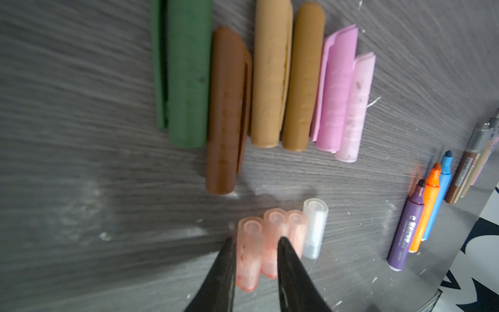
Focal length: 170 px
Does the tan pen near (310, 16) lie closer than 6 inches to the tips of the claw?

yes

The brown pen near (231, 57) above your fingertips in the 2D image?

yes

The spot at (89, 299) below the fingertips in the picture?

yes

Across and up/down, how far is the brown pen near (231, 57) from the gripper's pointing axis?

left: 0.3 inches, up: 3.4 inches

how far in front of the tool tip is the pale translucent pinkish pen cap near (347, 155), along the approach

approximately 1.3 inches

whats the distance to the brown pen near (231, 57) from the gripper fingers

approximately 3.4 inches

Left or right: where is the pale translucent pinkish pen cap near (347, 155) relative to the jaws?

right

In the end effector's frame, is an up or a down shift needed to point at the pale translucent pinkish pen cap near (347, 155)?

up

